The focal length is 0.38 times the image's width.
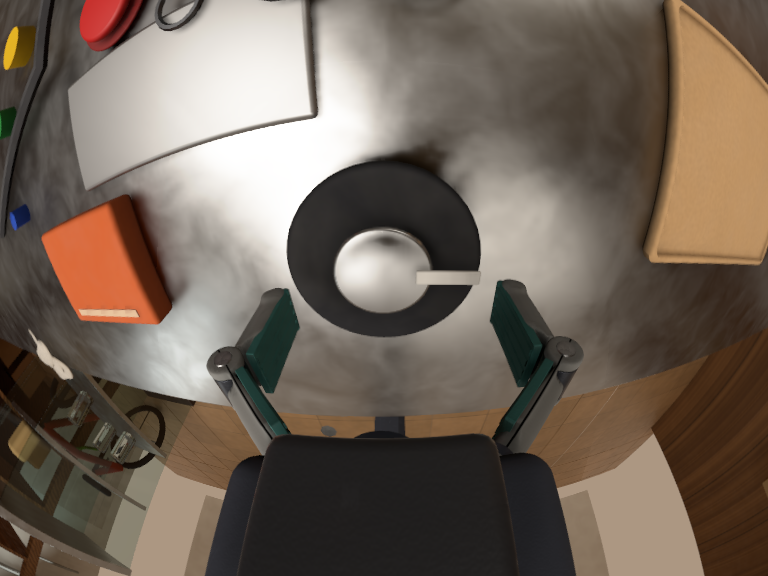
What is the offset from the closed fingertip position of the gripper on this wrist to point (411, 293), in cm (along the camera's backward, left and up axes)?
(-1.8, -1.0, 0.5)

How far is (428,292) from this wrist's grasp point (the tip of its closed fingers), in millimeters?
37

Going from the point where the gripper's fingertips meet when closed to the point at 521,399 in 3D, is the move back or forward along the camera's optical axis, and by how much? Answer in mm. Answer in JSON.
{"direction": "back", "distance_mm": 63}

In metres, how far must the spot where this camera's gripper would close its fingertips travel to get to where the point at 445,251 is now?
0.042

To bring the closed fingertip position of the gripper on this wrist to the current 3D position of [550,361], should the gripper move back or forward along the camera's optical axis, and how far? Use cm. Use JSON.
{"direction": "back", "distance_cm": 5.3}

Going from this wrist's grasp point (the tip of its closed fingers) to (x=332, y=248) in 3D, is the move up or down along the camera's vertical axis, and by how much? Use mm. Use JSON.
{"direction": "up", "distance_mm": 29}

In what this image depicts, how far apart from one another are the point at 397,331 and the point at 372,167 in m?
0.101

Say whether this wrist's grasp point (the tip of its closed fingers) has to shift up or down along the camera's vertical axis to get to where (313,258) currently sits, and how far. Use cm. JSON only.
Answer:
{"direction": "up", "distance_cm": 2.4}

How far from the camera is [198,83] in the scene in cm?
11.3

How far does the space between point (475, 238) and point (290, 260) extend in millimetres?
102

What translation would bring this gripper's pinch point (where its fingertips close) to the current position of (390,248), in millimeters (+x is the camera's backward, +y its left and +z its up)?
(-4, 1, 27)

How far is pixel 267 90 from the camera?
12.1 centimetres

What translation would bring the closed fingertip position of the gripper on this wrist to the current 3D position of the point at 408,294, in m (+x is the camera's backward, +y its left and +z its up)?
(-0.018, -0.009, 0.004)

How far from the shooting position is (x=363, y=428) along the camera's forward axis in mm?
1831

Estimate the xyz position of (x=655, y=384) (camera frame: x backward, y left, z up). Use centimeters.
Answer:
(-171.0, -247.1, -87.8)

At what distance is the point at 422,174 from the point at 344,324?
0.333ft

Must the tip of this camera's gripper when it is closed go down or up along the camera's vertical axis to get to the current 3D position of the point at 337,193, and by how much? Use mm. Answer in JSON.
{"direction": "up", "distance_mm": 54}

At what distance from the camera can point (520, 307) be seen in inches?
4.23

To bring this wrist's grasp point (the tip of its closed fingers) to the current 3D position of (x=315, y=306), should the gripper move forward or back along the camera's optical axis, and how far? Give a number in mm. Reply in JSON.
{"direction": "forward", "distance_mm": 37}

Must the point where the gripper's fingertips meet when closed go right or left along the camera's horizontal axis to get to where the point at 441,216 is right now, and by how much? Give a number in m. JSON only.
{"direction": "right", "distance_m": 0.024}
